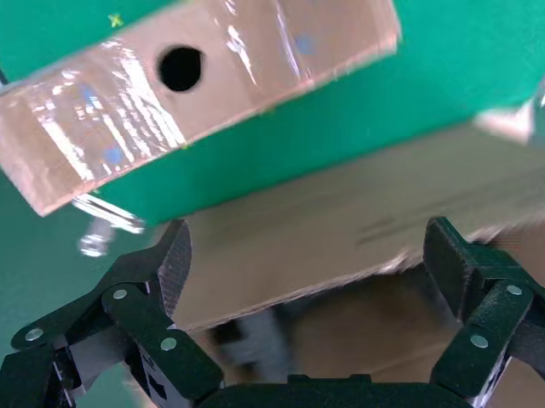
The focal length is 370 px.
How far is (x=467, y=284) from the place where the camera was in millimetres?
114

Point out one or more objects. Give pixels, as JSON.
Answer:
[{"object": "carton", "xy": [398, 230]}, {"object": "cardboard box", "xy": [177, 93]}]

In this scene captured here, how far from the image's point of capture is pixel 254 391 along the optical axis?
0.07 metres

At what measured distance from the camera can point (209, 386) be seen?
7.3cm

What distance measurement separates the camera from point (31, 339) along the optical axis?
0.292 ft

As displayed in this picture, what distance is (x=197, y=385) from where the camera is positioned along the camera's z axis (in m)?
0.07

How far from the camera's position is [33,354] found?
0.08 metres

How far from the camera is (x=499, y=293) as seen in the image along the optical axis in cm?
9.7
